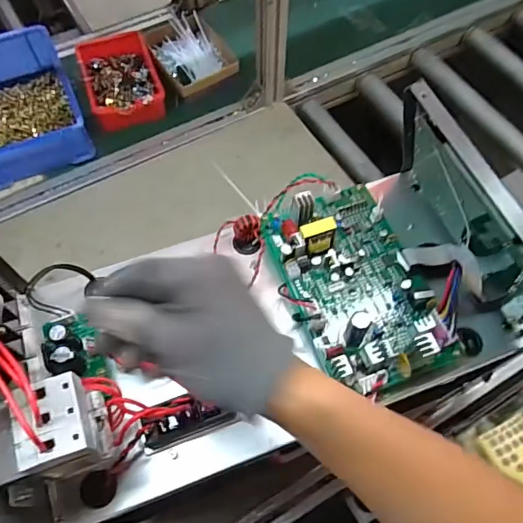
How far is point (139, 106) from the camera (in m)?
0.854
